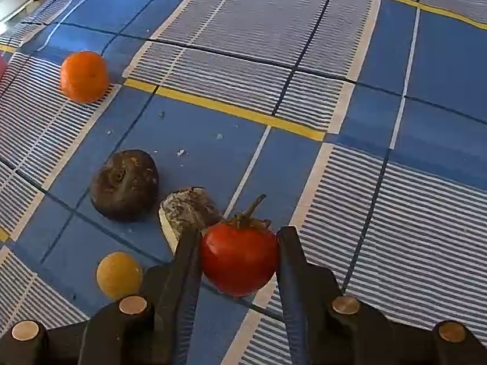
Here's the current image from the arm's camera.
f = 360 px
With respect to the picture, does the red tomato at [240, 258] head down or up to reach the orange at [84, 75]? up
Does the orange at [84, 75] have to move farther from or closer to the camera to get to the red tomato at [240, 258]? closer
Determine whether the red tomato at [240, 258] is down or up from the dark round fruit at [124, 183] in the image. down
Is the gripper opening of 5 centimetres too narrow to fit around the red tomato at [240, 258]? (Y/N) N
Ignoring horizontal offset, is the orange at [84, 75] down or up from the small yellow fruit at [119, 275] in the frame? up
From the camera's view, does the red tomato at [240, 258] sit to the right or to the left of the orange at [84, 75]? right
